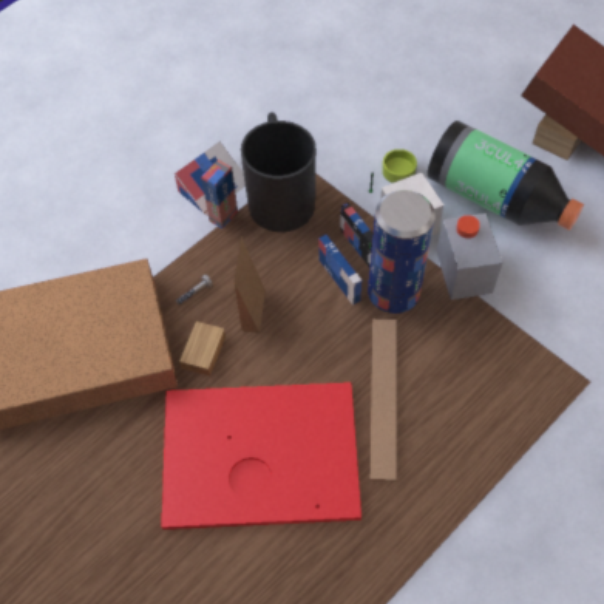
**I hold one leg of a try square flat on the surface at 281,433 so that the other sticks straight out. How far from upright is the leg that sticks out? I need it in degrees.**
~0°

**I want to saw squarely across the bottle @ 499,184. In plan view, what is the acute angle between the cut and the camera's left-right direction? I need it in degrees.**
~53°

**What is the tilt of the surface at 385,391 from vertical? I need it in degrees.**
~90°

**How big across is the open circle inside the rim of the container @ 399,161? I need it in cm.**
~3 cm

